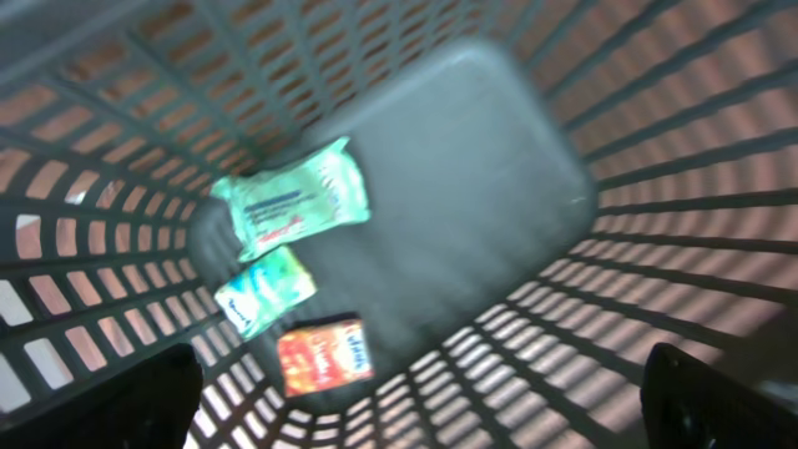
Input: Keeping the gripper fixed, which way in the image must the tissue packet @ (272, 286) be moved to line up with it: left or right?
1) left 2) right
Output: 2
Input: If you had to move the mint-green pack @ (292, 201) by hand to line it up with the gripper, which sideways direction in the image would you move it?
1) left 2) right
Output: 2
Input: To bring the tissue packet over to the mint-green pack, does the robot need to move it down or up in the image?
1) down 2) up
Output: 2
